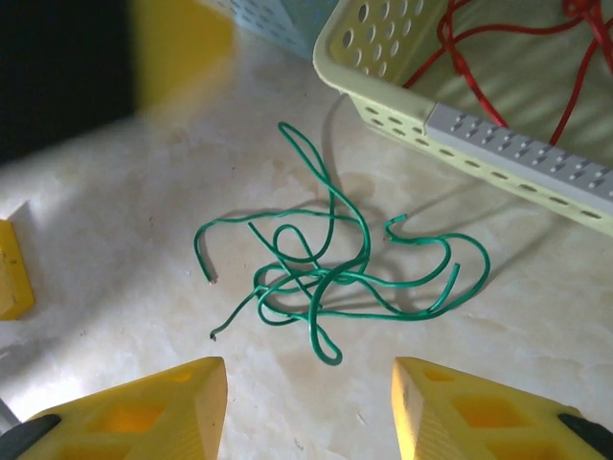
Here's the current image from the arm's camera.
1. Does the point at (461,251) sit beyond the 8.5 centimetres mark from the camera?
yes
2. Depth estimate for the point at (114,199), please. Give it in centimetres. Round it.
The camera is 31 centimetres from the point at (114,199).
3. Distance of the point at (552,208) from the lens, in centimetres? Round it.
Estimated at 19 centimetres.
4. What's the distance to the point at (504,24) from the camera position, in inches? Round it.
I'd say 9 inches.
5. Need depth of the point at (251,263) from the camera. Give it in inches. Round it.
Depth: 10 inches.
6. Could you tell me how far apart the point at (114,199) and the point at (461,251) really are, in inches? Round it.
11 inches or so.
